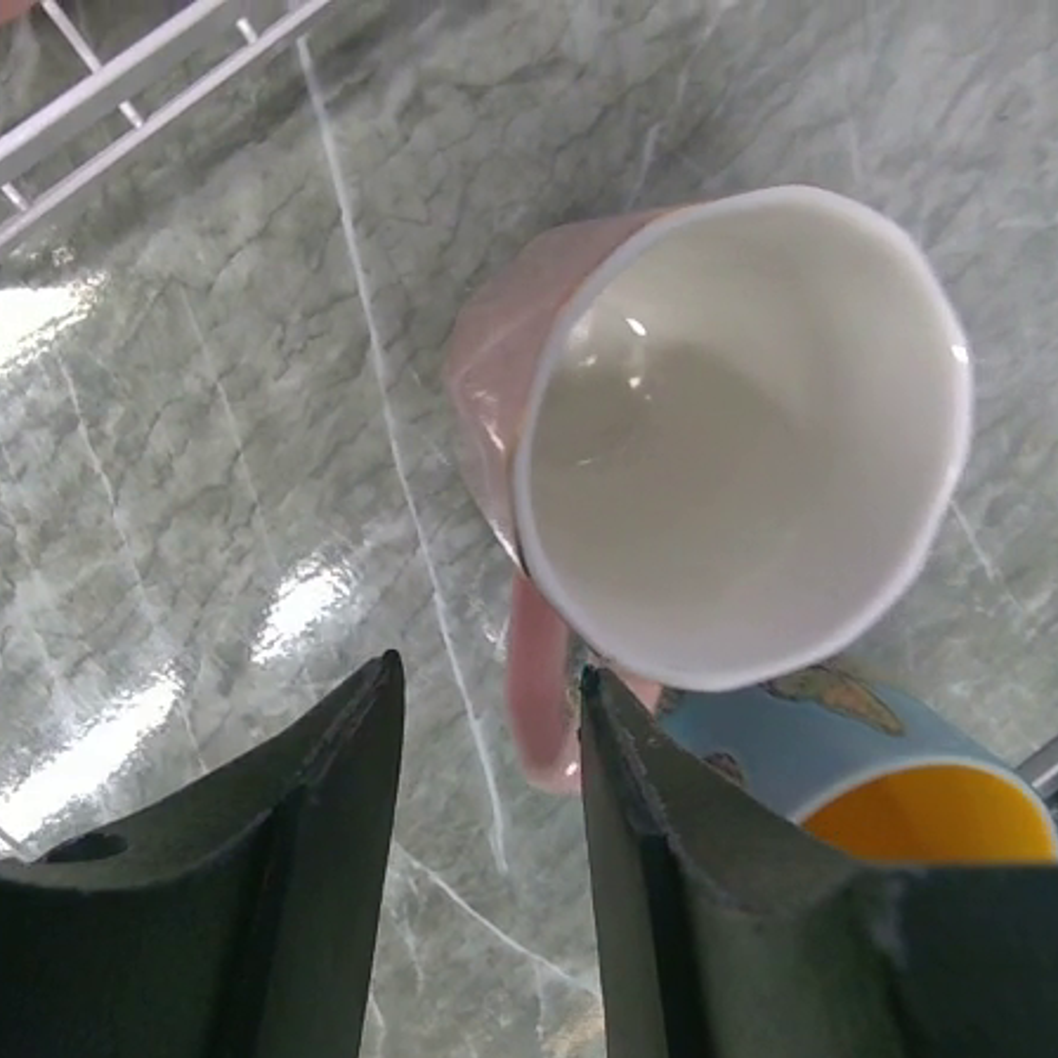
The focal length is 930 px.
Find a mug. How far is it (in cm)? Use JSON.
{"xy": [754, 473], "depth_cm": 19.9}
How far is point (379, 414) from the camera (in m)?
0.244
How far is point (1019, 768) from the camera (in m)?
0.349
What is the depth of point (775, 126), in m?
0.248
